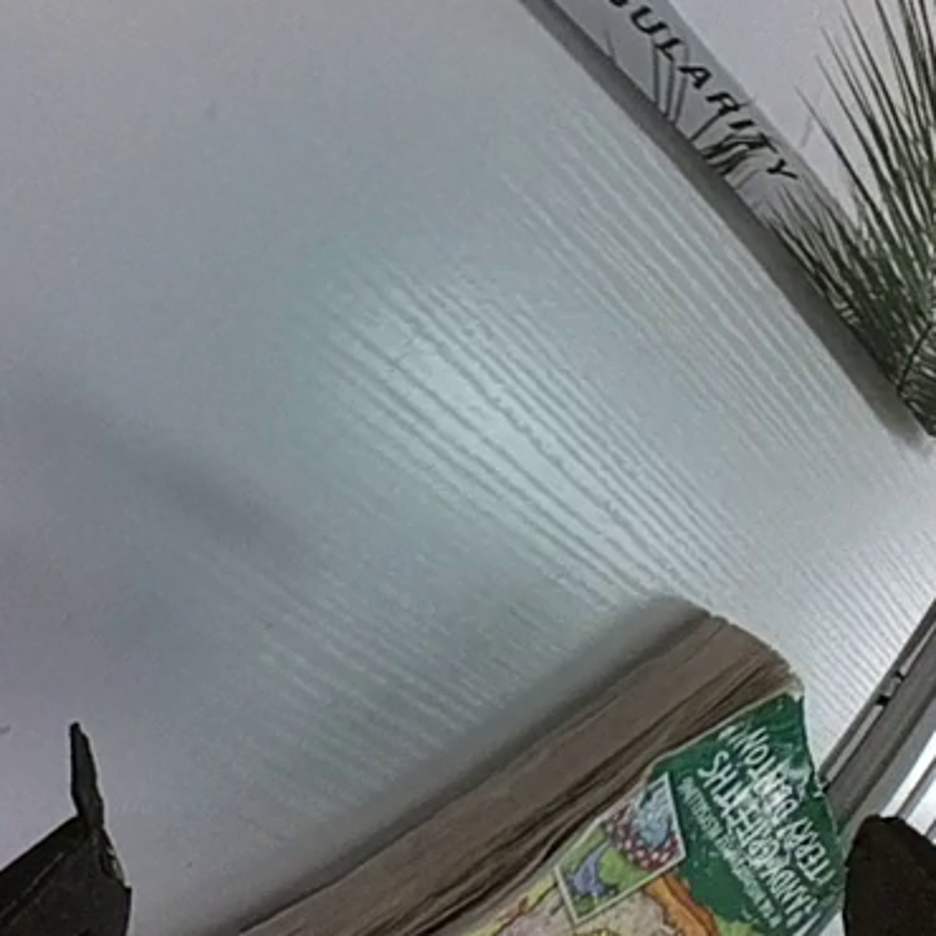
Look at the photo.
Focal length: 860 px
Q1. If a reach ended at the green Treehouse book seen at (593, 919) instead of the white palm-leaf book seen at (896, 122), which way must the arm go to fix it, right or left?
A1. right

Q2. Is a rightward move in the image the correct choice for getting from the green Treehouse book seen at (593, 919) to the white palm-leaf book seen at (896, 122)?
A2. yes

